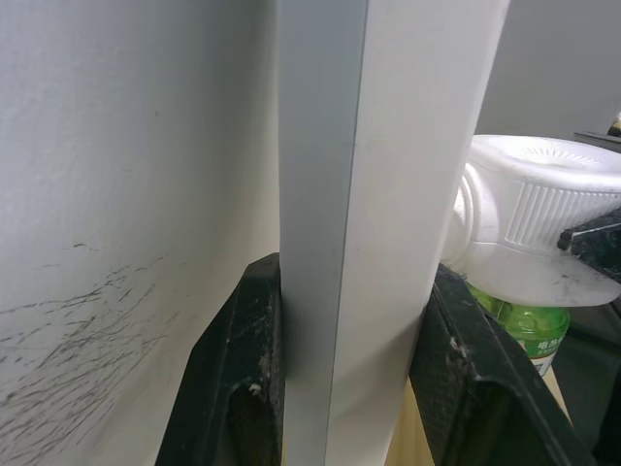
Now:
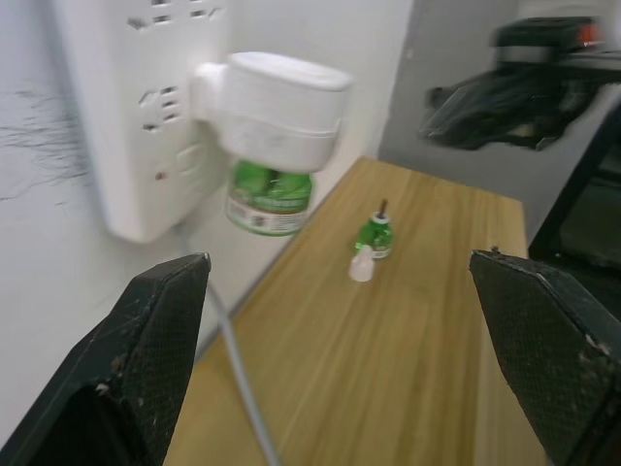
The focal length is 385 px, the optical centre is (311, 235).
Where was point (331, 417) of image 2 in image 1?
out of view
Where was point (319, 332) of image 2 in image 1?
out of view
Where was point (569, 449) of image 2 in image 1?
on the gripper
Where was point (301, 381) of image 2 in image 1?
out of view
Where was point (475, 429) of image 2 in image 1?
out of view
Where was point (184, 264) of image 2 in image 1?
on the gripper
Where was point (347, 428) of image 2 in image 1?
out of view
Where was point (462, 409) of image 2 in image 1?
out of view
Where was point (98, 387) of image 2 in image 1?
on the gripper
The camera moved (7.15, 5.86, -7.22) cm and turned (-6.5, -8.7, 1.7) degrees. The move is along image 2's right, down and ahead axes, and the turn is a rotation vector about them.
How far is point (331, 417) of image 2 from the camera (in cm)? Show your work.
Same point in image 1: out of view, so can't triangulate
Estimated depth ~ 31.4 cm
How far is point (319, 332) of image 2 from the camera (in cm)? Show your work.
Same point in image 1: out of view, so can't triangulate
Estimated depth ~ 37.5 cm
